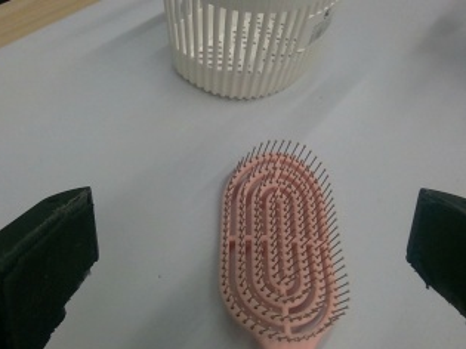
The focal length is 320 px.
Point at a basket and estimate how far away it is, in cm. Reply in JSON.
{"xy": [243, 40], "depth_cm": 22.0}
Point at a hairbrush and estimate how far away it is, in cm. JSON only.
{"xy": [283, 277], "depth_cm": 18.8}
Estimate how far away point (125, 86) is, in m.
0.276
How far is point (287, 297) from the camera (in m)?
0.180
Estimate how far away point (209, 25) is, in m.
0.216
